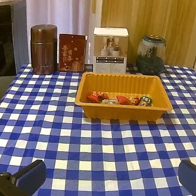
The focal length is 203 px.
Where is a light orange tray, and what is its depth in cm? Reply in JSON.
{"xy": [91, 111], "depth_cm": 57.8}
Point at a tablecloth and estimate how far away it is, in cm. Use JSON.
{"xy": [118, 147], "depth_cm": 51.0}
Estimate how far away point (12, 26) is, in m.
0.84
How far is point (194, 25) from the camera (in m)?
0.88
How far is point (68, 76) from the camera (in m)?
0.81
